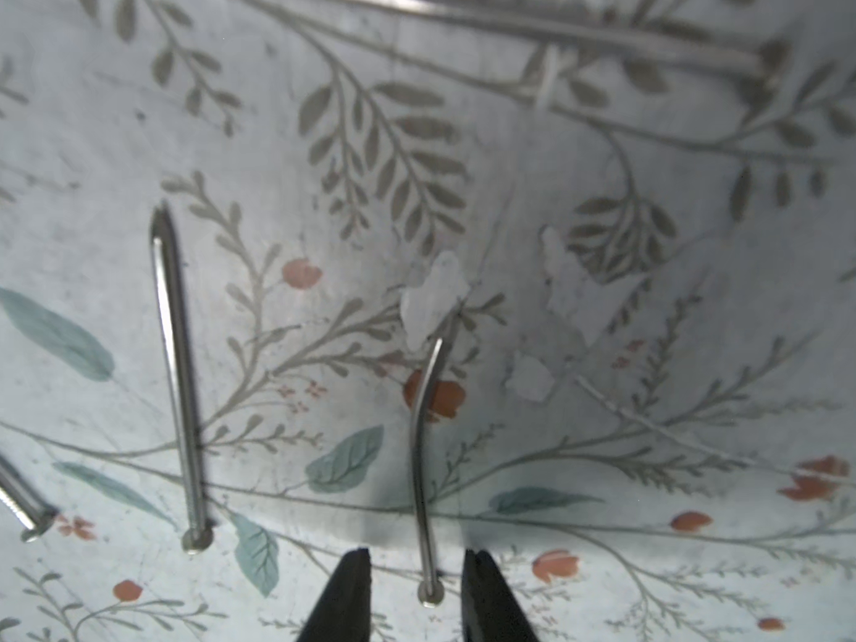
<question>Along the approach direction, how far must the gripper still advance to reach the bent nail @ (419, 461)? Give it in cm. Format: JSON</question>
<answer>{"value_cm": 0.7}</answer>
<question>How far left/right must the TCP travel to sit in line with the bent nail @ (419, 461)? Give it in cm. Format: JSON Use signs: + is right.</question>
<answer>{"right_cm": -0.1}</answer>
